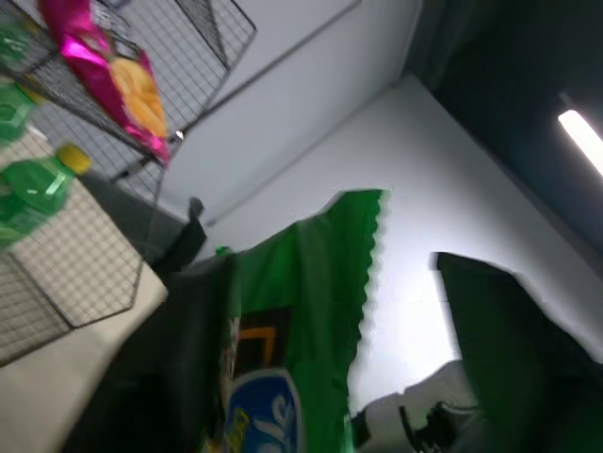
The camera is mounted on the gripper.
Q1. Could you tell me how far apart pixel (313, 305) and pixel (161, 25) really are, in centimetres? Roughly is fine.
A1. roughly 132cm

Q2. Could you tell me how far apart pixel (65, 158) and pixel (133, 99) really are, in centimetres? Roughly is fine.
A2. roughly 8cm

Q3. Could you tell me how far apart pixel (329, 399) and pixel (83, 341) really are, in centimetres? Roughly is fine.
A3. roughly 45cm

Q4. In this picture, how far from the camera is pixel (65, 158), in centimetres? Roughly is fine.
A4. roughly 34cm

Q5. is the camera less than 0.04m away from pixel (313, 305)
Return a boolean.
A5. false

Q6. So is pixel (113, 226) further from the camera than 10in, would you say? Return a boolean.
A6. true

